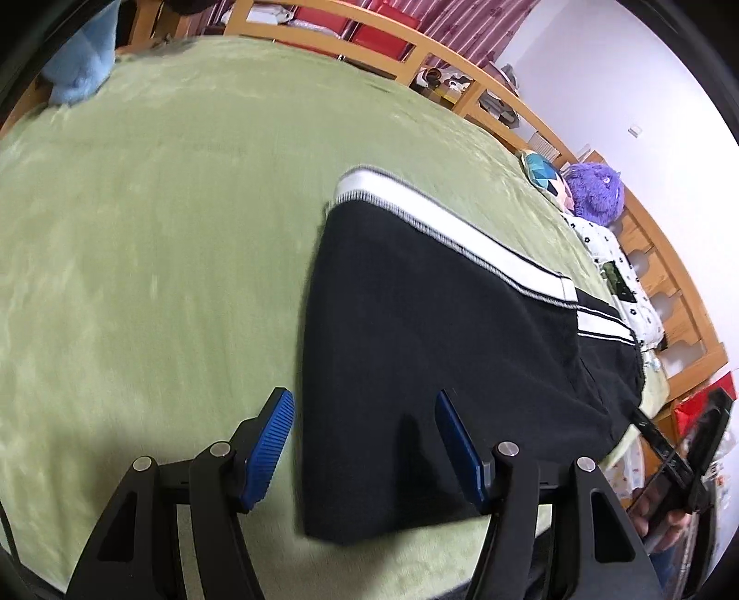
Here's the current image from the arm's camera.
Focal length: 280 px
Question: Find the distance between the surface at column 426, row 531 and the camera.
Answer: 135 millimeters

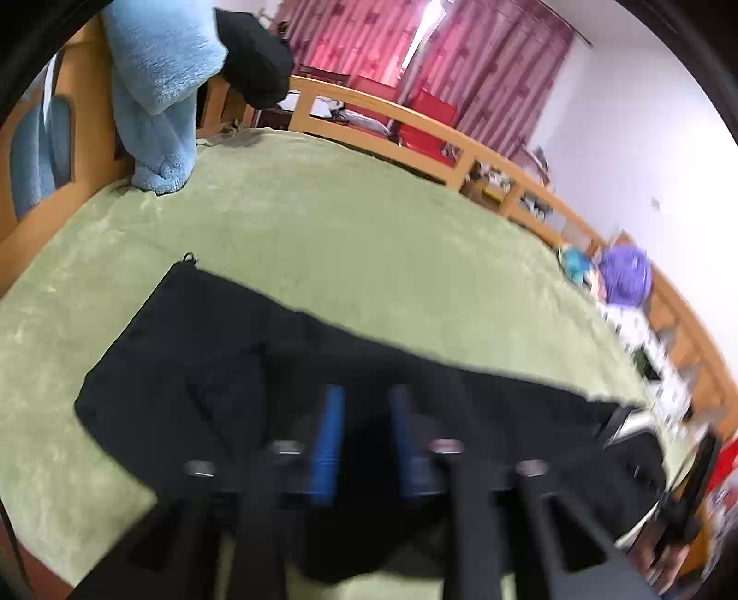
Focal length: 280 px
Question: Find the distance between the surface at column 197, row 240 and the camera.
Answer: 345 millimeters

